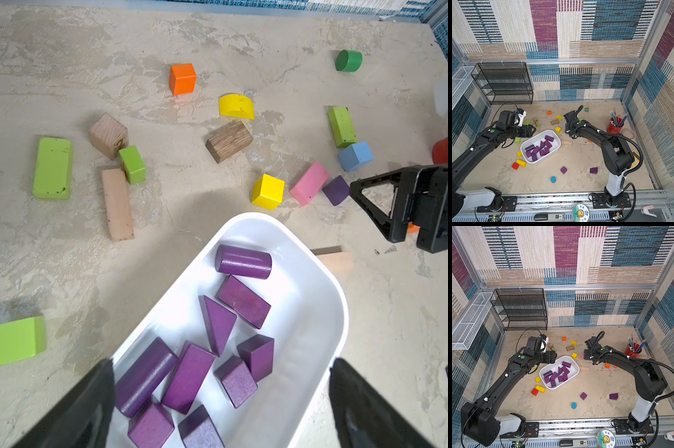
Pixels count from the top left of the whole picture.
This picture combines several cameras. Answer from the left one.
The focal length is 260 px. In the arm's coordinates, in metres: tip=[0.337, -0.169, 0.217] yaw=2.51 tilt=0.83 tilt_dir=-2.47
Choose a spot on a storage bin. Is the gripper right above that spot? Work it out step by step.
Storage bin: at (328, 286)
Going straight down, the gripper lands at: (172, 334)
Offset right in the picture ≈ 0.154 m
Offset up in the picture ≈ 0.044 m
Picture right, in the arm's axes = (cos(yaw), sin(yaw)) = (cos(2.51), sin(2.51)) = (-0.807, 0.590)
Picture up, in the arm's axes = (-sin(yaw), cos(yaw)) = (-0.590, -0.807)
Move = offset right * picture right + offset up * picture up = 0.154 * (-0.807, 0.590) + 0.044 * (-0.590, -0.807) = (-0.150, 0.055) m
Target = tip + move = (0.337, -0.169) + (-0.150, 0.055) = (0.187, -0.114) m
Distance to move = sqrt((-0.150)^2 + 0.055^2) = 0.160 m
Lined up (within 0.02 m)? 0.160 >= 0.02, so no
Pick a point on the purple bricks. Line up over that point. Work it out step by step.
Purple bricks: at (243, 302)
Going straight down, the gripper lands at: (172, 334)
Offset right in the picture ≈ 0.074 m
Offset up in the picture ≈ 0.029 m
Picture right, in the arm's axes = (cos(yaw), sin(yaw)) = (cos(2.51), sin(2.51)) = (-0.807, 0.590)
Picture up, in the arm's axes = (-sin(yaw), cos(yaw)) = (-0.590, -0.807)
Move = offset right * picture right + offset up * picture up = 0.074 * (-0.807, 0.590) + 0.029 * (-0.590, -0.807) = (-0.077, 0.020) m
Target = tip + move = (0.337, -0.169) + (-0.077, 0.020) = (0.260, -0.149) m
Distance to move = sqrt((-0.077)^2 + 0.020^2) = 0.080 m
Lined up to begin with (within 0.02 m)? 0.080 >= 0.02, so no
